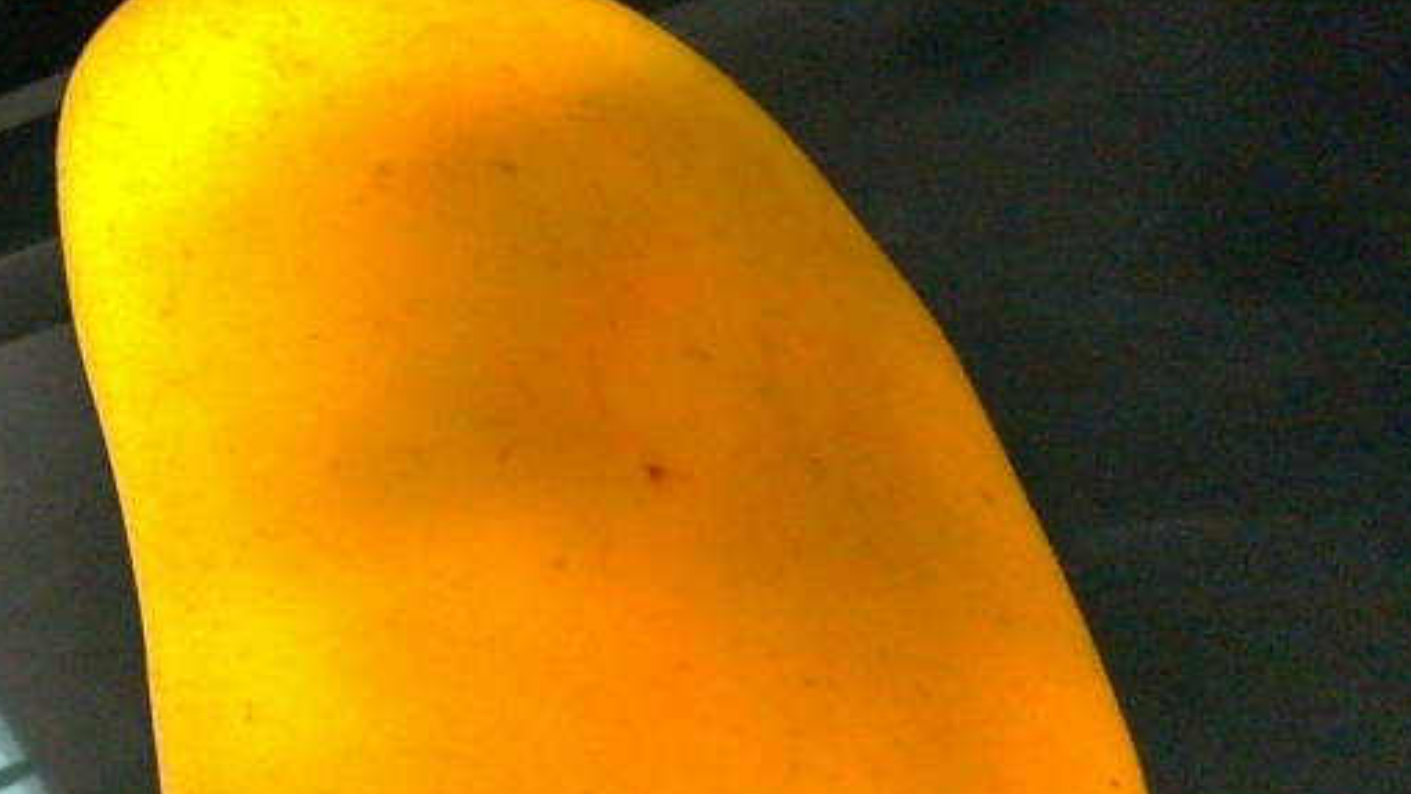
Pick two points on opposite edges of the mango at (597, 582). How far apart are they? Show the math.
Physical size ≈ 5.9 cm
Endpoints: (149, 660), (1027, 509)
Apparent size = √((1027 − 149)² + (660 − 509)²) = 891 px
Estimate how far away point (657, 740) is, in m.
0.061
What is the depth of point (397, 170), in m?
0.067
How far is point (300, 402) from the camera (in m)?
0.064
